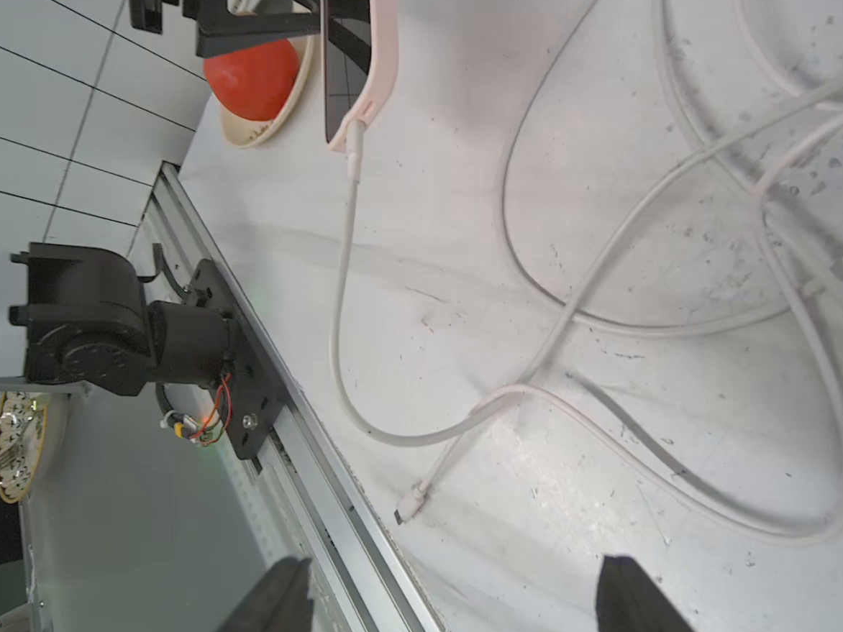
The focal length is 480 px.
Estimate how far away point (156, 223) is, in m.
0.603
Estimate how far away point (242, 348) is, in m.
0.415
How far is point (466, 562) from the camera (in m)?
0.257
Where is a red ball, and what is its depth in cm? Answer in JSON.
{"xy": [251, 77], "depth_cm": 40.8}
